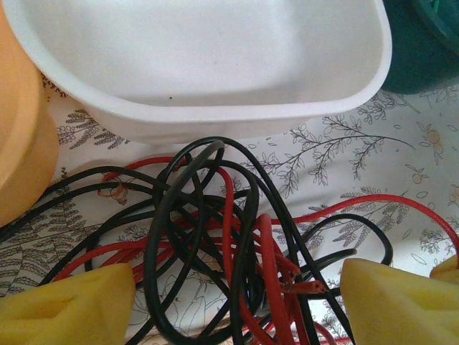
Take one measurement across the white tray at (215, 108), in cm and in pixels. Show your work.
Actual size ≈ 14.3 cm
Edge pixels: (41, 71), (387, 71)
Apparent size = 387 - 41 = 346 px
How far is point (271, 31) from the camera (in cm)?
19.6
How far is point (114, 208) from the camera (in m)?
0.147
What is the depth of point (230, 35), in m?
0.186
